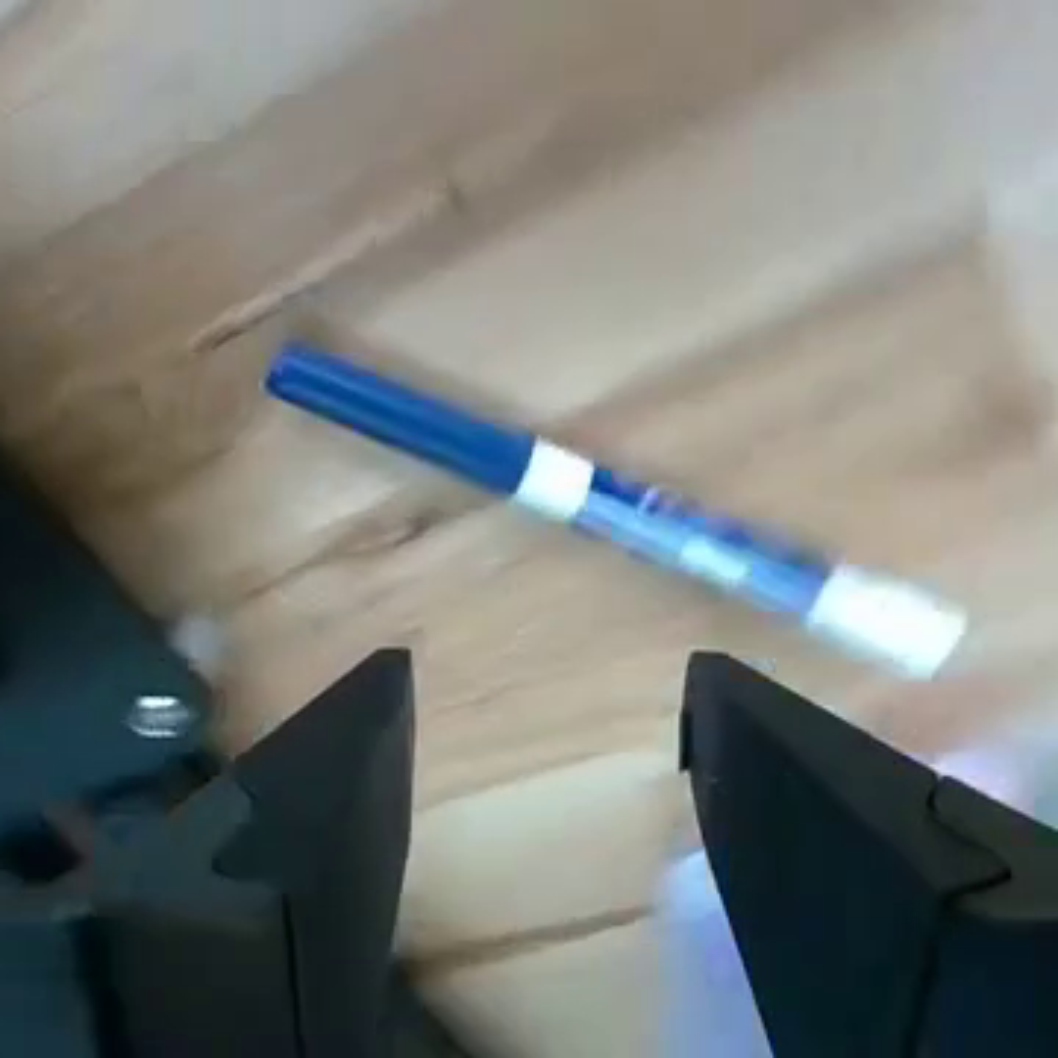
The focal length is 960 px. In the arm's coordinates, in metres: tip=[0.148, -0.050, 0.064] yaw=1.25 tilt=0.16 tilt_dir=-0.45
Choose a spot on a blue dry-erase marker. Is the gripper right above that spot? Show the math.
Blue dry-erase marker: at (853, 603)
Going straight down, the gripper lands at: (544, 471)
Offset right in the image ~ 0.060 m
Offset up in the image ~ -0.029 m
Image right, in the arm's axes = (cos(yaw), sin(yaw)) = (cos(1.25), sin(1.25)) = (0.315, 0.949)
Image up, in the arm's axes = (-sin(yaw), cos(yaw)) = (-0.949, 0.315)
Move = offset right * image right + offset up * image up = 0.060 * (0.315, 0.949) + (-0.029) * (-0.949, 0.315) = (0.046, 0.048) m
Goal = tip + move = (0.148, -0.050) + (0.046, 0.048) = (0.194, -0.002) m
Length of the move = sqrt(0.046**2 + 0.048**2) = 0.066 m
Lined up (within 0.02 m)? 0.066 >= 0.02, so no
